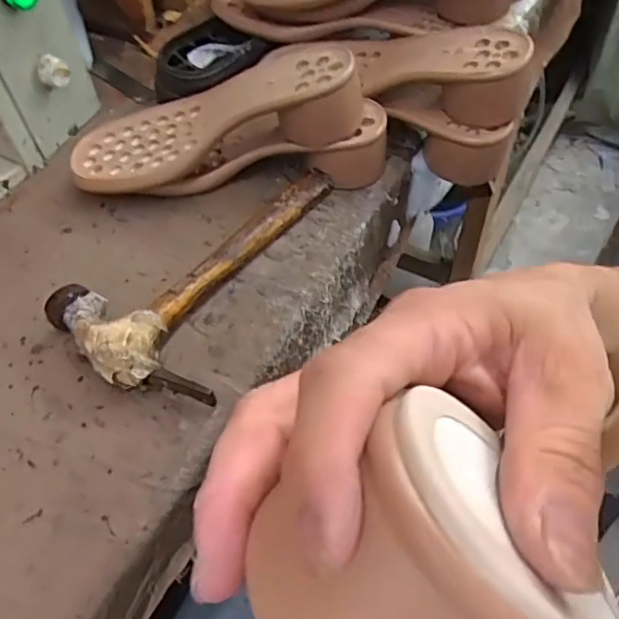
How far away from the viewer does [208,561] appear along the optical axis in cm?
14.0

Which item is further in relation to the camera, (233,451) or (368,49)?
(368,49)

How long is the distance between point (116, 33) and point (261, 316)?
0.43 metres

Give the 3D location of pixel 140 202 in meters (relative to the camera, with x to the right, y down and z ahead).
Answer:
(-0.146, -0.092, 0.508)

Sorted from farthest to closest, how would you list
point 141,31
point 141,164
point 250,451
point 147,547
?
point 141,31
point 141,164
point 147,547
point 250,451

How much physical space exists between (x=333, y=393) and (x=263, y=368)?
0.952 feet

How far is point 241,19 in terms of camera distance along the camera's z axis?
0.59 metres

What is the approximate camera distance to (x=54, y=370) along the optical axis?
41.8 centimetres

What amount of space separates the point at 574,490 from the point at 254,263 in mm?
358

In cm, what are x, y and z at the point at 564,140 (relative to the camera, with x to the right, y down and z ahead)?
(63.9, -42.3, 147.5)

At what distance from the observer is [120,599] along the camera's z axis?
34.1 cm

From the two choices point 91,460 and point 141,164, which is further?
point 141,164

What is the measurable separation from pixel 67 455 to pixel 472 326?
1.021 feet

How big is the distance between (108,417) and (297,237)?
19.9cm

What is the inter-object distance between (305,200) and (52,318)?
21.4 centimetres

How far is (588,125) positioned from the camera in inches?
59.35

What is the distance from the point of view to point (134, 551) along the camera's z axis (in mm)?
346

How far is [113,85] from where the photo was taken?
0.63 metres

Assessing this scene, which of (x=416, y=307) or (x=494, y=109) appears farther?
(x=494, y=109)

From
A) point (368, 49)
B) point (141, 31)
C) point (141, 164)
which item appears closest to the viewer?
point (141, 164)

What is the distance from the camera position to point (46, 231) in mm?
500

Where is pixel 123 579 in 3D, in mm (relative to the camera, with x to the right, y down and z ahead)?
(-108, 157, 341)

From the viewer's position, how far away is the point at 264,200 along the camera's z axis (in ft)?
1.66
